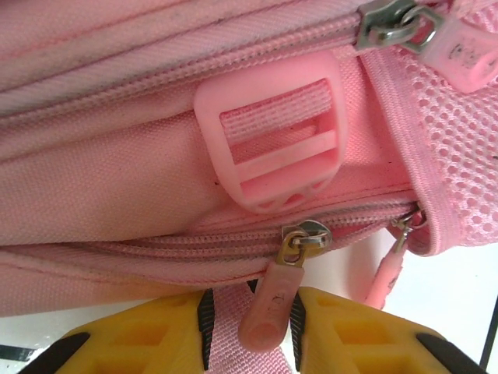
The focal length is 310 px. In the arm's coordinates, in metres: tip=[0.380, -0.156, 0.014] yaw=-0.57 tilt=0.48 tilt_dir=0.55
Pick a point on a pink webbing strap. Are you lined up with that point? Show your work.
Pink webbing strap: at (230, 358)
Where the gripper would land: (252, 301)
Gap right in the image: about -0.006 m
Gap up in the image: about -0.020 m
Image right, in the arm's axes = (cos(yaw), sin(yaw)) = (cos(-0.57), sin(-0.57)) = (0.842, -0.540)
Image up, in the arm's axes = (-sin(yaw), cos(yaw)) = (0.540, 0.842)
Move = gap right * image right + gap up * image up = -0.006 * (0.842, -0.540) + (-0.020) * (0.540, 0.842) = (-0.016, -0.014) m
Target = tip + move = (0.380, -0.156) + (-0.016, -0.014) = (0.364, -0.170) m
Distance to move = sqrt((-0.016)^2 + (-0.014)^2) = 0.021 m
Lined up (within 0.02 m)? 0.021 >= 0.02, so no
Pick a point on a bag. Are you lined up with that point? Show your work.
Bag: at (173, 130)
Where the gripper would land: (252, 301)
Gap right in the image: about -0.023 m
Gap up in the image: about 0.048 m
Image right, in the arm's axes = (cos(yaw), sin(yaw)) = (cos(-0.57), sin(-0.57)) = (0.842, -0.540)
Image up, in the arm's axes = (-sin(yaw), cos(yaw)) = (0.540, 0.842)
Move = gap right * image right + gap up * image up = -0.023 * (0.842, -0.540) + 0.048 * (0.540, 0.842) = (0.007, 0.053) m
Target = tip + move = (0.380, -0.156) + (0.007, 0.053) = (0.387, -0.103) m
Distance to move = sqrt(0.007^2 + 0.053^2) = 0.053 m
Lined up (within 0.02 m)? 0.053 >= 0.02, so no
